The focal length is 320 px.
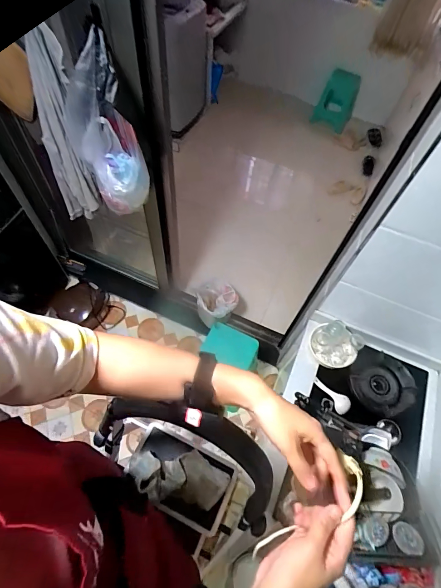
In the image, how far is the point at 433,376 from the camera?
1308 millimetres

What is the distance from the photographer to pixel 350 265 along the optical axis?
111.3 centimetres

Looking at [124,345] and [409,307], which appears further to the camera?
[409,307]

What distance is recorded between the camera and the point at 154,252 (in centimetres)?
199.6

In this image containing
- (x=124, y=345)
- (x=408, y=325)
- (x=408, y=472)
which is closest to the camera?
(x=124, y=345)

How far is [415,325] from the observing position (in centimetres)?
120.8

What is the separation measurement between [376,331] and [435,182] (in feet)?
2.408

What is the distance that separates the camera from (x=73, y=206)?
1494 millimetres

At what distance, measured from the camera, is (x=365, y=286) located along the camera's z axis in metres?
1.158

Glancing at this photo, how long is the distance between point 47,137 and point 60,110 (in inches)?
5.20

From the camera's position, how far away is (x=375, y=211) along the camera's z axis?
97.8cm

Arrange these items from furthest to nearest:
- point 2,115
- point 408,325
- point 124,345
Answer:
point 2,115, point 408,325, point 124,345

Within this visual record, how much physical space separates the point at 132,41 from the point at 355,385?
1345 mm

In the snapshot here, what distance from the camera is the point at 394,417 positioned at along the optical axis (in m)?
1.179

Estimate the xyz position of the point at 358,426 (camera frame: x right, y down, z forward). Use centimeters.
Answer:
(50.8, 48.8, 118.5)

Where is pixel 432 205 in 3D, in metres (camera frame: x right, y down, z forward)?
(0.538, -0.225, 0.814)

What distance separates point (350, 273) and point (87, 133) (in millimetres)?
1062

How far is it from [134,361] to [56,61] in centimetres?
105.7

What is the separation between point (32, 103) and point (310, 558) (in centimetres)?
146.8

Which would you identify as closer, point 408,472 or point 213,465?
point 213,465

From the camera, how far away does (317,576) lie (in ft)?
1.023

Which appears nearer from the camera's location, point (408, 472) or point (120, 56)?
point (120, 56)

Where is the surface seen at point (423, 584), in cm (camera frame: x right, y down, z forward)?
(55.6, 79.7, 88.2)
